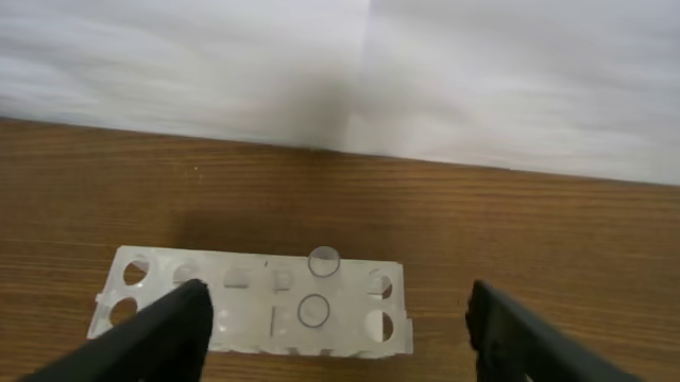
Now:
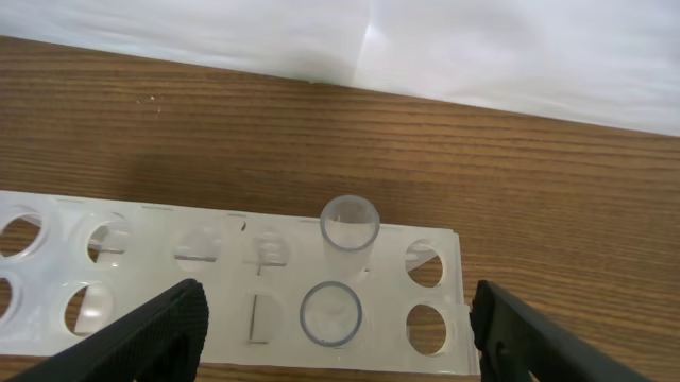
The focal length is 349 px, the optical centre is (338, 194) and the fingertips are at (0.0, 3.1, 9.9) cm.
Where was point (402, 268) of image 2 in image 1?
[364, 288]
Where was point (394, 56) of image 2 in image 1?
[373, 131]
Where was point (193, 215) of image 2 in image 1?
[234, 258]
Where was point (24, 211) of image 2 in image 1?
[136, 258]
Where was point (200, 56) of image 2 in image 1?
[230, 134]
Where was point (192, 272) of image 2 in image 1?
[233, 294]
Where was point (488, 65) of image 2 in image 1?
[441, 135]
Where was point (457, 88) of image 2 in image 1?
[422, 150]
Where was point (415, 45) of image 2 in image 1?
[387, 124]
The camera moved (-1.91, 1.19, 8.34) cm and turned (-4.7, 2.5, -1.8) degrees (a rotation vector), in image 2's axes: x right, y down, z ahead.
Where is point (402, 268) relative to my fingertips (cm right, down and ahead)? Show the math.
In image 1: (364, 288)
Lens distortion: small
Without the rotation = (364, 288) rotated by (4.7, -2.5, 1.8) degrees = (346, 258)
Shift in x = 346 − 402 = -56 px
Pixels from centre = 346 − 338 = 8 px
Depth = (focal length × move right − pixels from centre × move ahead) ÷ shift = (349 × (-1.91) − 8 × 8.34) ÷ (-56) = (-666.59 − 66.72) ÷ (-56) = -733.31 ÷ (-56) = 13.1 cm
Right of the camera = (x − centre x) × depth ÷ focal length = (402 − 338) × 13.1 ÷ 349 = 2.4 cm
Down from the camera = (y − centre y) × depth ÷ focal length = (268 − 194) × 13.1 ÷ 349 = 2.8 cm
From the fingertips = (right, down, depth) − fingertips = (2.4, 2.8, 13.1) − (0.0, 3.1, 9.9) = (2.4, -0.3, 3.2) cm
If I closed now, would that point be between the fingertips? no
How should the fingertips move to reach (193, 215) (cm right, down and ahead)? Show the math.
In image 1: (234, 258)
Lens distortion: small
Without the rotation = (234, 258) rotated by (4.7, -2.5, 1.8) degrees = (217, 226)
Shift in x = 217 − 193 = 24 px
Pixels from centre = 217 − 338 = -121 px
Depth = (focal length × move right − pixels from centre × move ahead) ÷ shift = (349 × (-1.91) − (-121) × 8.34) ÷ 24 = (-666.59 − (-1009.14)) ÷ 24 = 342.55 ÷ 24 = 14.3 cm
Right of the camera = (x − centre x) × depth ÷ focal length = (193 − 338) × 14.3 ÷ 349 = -5.9 cm
Down from the camera = (y − centre y) × depth ÷ focal length = (215 − 194) × 14.3 ÷ 349 = 0.9 cm
From the fingertips = (right, down, depth) − fingertips = (-5.9, 0.9, 14.3) − (0.0, 3.1, 9.9) = (-5.9, -2.2, 4.4) cm
If I closed now, would that point be between the fingertips? no
